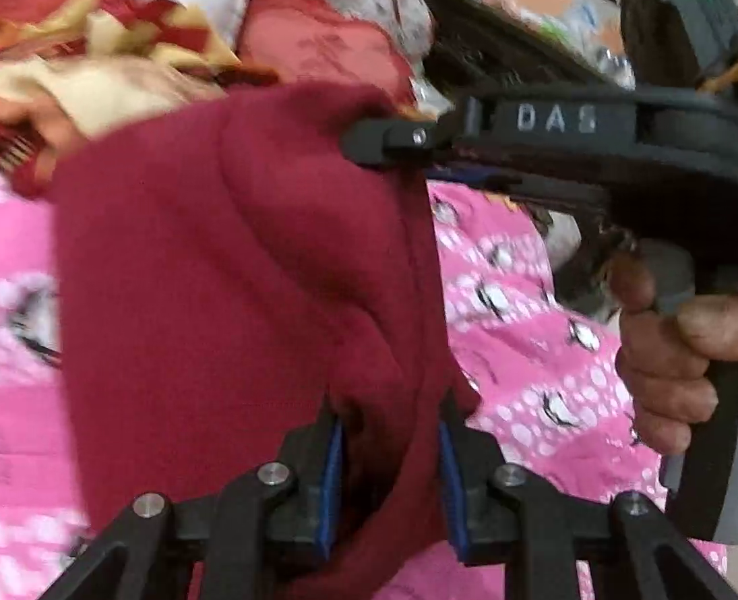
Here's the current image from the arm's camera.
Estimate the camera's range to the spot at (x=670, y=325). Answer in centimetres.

10 centimetres or so.

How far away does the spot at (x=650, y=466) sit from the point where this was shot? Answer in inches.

About 13 inches from the camera.

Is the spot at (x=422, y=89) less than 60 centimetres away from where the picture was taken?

No.

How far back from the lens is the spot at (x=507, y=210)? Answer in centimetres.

It's about 55 centimetres away.

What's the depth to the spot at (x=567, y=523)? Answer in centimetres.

It's roughly 6 centimetres from the lens.

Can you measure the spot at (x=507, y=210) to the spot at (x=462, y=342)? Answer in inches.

About 11 inches.

